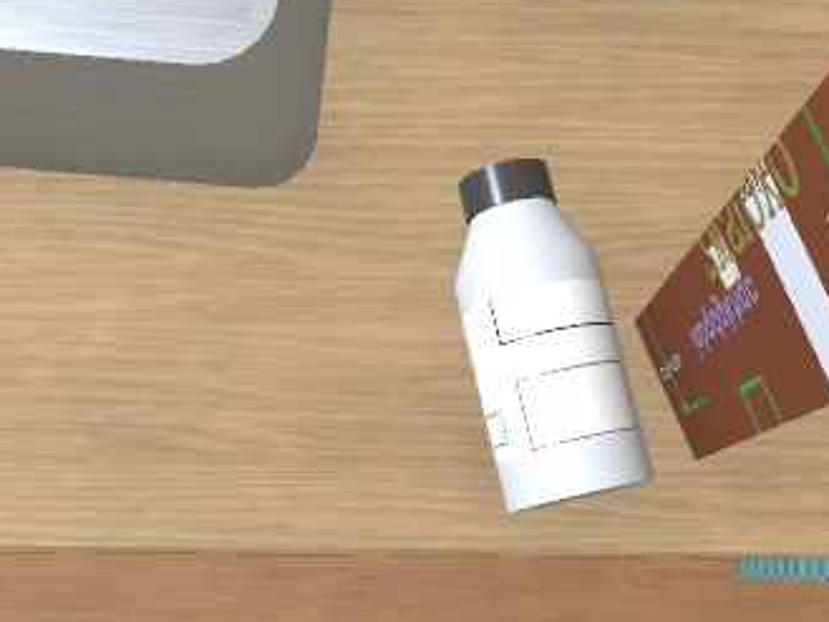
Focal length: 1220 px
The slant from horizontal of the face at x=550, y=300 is 5 degrees.
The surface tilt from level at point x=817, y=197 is 90 degrees.
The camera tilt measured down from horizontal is 78 degrees.
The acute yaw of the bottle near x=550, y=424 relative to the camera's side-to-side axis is 77 degrees.
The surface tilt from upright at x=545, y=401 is 74 degrees.
